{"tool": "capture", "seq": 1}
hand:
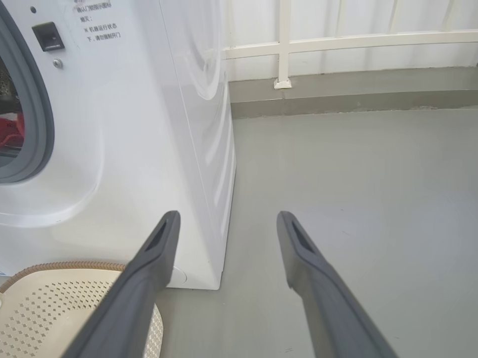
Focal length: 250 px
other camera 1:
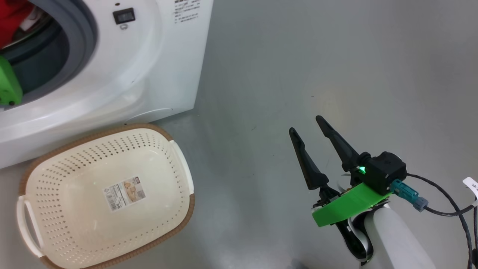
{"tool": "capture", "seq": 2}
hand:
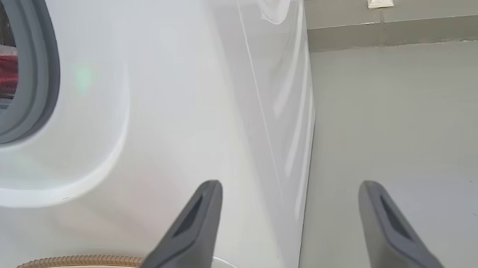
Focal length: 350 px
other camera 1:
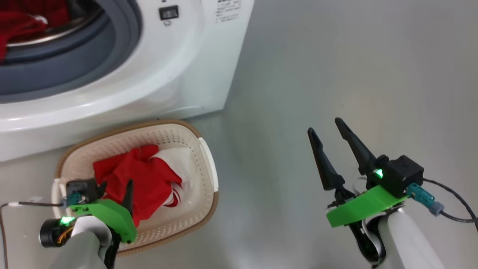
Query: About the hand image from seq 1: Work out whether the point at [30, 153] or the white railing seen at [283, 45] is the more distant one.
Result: the white railing seen at [283, 45]
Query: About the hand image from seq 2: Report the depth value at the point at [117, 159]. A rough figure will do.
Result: 31cm
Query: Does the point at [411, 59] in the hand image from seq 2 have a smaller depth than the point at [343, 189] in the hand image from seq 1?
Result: nope
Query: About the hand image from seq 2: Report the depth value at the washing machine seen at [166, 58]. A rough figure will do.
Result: 23cm
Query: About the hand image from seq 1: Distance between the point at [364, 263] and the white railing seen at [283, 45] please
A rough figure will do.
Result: 70cm
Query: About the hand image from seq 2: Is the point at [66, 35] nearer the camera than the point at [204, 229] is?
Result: nope
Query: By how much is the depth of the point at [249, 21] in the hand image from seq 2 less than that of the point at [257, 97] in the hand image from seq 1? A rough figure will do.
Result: 62cm
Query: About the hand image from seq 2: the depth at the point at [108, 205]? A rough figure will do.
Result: 37cm
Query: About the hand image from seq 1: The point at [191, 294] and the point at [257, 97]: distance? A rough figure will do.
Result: 68cm
